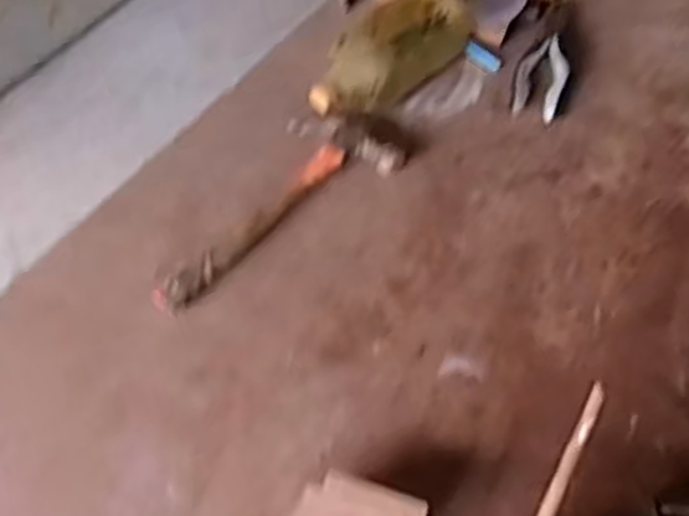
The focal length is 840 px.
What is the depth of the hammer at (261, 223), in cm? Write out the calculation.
Edges: (154, 303), (403, 142)
Physical size across the line of sight ≈ 30.9 cm
Apparent size = √((403 - 154)² + (303 - 142)²) = 297 px
Distance = focal length · physical size / apparent size = 840 · 30.9 / 297 = 87.4 cm
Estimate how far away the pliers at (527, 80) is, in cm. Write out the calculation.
Edges: (555, 33), (546, 125)
Physical size across the line of sight ≈ 10.6 cm
Apparent size = √((555 - 546)² + (125 - 33)²) = 92 px
Distance = focal length · physical size / apparent size = 840 · 10.6 / 92 = 96.8 cm
